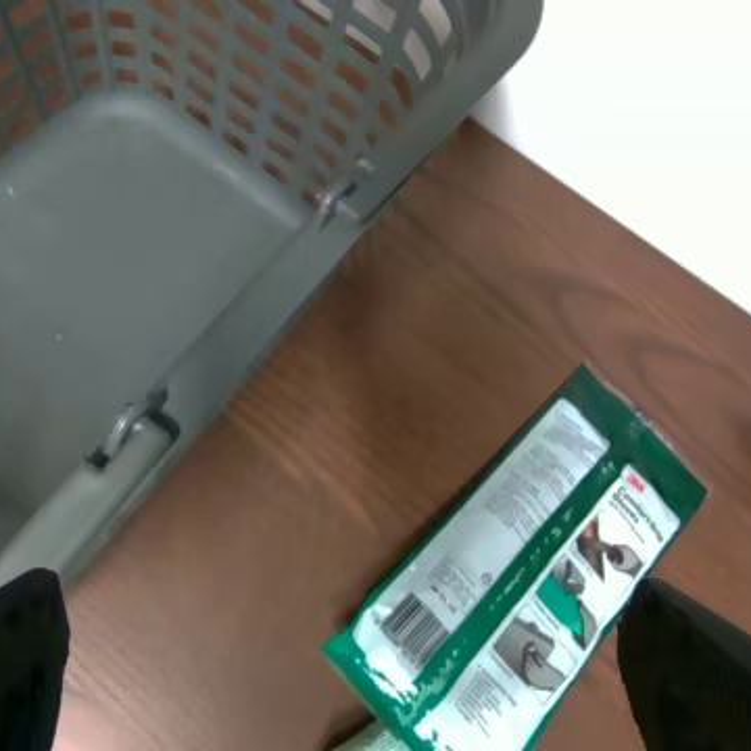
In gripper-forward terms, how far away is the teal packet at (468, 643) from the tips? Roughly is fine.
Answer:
24 centimeters
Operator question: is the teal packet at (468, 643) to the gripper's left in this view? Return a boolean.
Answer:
False
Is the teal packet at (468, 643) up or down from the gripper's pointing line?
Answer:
Down
